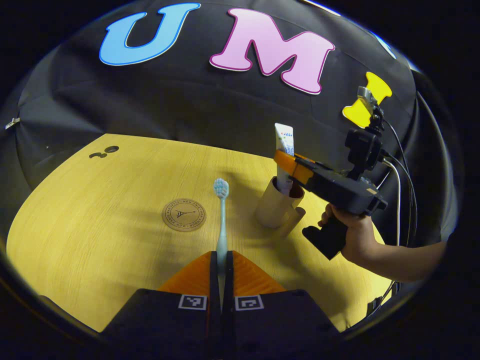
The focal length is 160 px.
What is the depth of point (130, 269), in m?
0.18
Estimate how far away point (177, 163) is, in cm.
45.0
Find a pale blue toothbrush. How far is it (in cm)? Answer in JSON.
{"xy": [222, 239], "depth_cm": 14.1}
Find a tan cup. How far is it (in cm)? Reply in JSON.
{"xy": [273, 206], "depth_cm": 28.5}
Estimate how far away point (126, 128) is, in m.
0.49
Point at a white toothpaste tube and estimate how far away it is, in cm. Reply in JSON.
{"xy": [285, 147], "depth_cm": 24.9}
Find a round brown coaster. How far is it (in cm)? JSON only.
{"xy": [184, 215], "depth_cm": 30.3}
